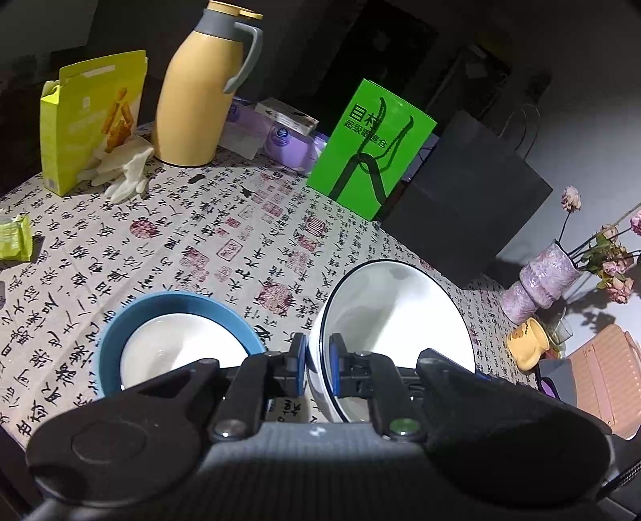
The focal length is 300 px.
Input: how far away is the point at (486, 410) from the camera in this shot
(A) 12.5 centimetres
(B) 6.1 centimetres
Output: B
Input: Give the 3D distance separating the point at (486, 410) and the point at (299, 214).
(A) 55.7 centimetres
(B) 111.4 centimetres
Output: A
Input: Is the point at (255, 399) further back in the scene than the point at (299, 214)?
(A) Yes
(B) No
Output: B
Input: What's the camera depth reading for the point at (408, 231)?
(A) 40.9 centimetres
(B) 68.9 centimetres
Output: B
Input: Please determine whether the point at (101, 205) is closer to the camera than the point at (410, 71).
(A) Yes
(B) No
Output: A
